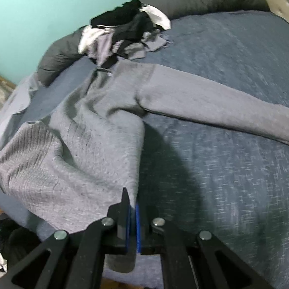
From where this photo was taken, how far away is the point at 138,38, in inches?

20.5 inches

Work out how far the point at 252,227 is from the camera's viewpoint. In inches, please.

6.1 inches

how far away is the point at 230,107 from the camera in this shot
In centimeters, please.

25.4 centimeters

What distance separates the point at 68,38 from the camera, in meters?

0.800 meters

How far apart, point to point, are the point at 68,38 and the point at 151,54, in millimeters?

777 millimeters

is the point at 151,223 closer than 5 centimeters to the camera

No

